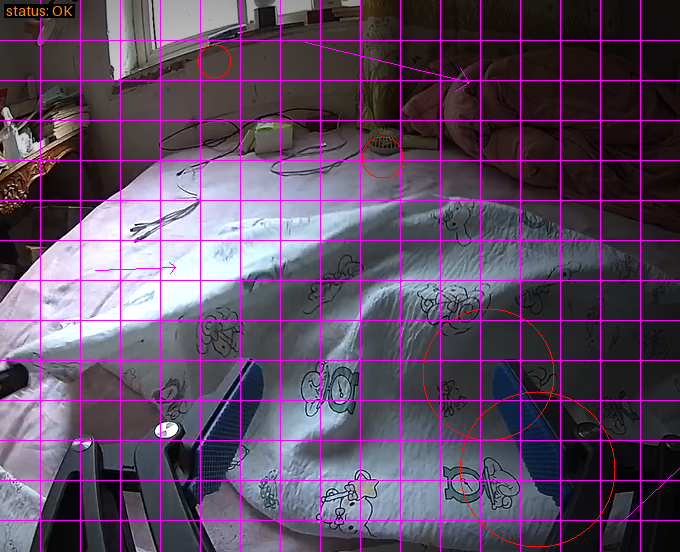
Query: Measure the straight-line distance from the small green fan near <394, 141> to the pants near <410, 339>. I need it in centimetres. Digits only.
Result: 62.2
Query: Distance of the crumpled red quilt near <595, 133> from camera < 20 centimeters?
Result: nope
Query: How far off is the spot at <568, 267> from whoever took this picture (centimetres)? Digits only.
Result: 19.6
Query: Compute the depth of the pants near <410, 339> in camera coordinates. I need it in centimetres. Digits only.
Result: 21.4
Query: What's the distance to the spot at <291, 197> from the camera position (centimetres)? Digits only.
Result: 56.6
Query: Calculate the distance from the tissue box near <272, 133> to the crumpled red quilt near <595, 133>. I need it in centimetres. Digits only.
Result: 73.6
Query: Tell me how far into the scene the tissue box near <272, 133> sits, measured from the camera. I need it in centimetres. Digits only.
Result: 76.1
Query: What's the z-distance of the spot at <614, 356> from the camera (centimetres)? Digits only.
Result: 21.7
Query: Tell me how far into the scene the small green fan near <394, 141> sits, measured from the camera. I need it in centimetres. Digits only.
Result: 72.1
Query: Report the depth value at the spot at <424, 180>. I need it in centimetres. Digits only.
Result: 58.1
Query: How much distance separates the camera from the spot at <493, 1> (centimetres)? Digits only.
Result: 64.6
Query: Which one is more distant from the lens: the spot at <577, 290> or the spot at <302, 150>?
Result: spot at <302, 150>
